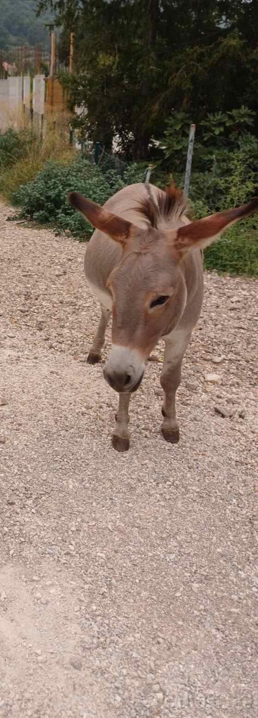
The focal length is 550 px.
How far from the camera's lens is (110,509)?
2.87 metres

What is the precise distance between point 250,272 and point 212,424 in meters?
3.44

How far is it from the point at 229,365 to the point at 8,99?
14.6 m

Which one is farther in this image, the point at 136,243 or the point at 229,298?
the point at 229,298

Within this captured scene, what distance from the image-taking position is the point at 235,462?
341cm

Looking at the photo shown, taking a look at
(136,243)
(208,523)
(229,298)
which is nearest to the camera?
(136,243)

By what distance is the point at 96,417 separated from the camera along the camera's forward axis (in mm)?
3674

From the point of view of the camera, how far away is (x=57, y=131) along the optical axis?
11.0m

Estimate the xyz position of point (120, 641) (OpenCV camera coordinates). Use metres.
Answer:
(-0.03, 1.09, 2.14)

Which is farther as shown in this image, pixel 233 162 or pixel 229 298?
pixel 233 162

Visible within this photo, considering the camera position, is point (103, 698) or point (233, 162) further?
point (233, 162)

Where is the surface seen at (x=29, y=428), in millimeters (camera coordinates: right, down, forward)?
(-622, 435, 3480)

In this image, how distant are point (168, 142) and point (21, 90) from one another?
29.2 ft

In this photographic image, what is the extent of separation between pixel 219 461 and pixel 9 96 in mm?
15806

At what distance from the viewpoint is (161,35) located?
357 inches

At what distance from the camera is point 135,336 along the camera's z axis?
2.23 metres

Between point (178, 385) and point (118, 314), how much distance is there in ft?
3.99

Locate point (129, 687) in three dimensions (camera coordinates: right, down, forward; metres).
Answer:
(0.00, 1.17, 1.97)

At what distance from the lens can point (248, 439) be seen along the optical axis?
3.65 m

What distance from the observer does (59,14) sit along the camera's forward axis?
9539 mm

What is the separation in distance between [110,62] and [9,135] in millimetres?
2952

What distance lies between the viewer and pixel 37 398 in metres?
3.82

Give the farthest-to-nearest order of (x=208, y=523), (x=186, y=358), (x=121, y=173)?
(x=121, y=173)
(x=186, y=358)
(x=208, y=523)
